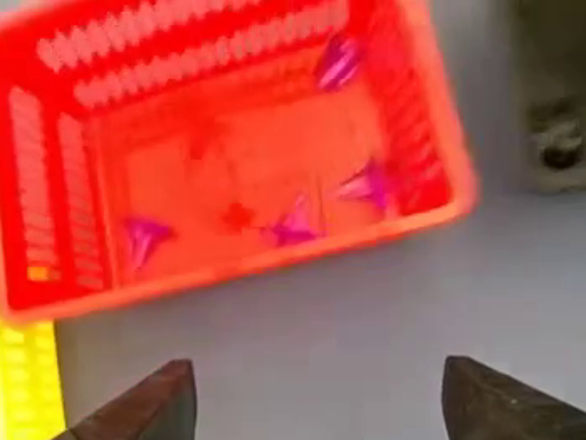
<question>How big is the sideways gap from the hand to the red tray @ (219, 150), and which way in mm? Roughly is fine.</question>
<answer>31mm to the left.</answer>
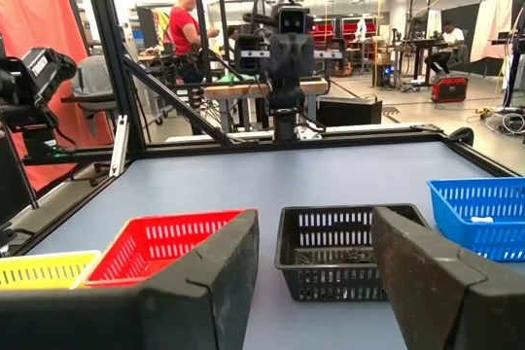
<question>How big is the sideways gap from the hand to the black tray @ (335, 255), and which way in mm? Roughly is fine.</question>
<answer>51mm to the right.</answer>
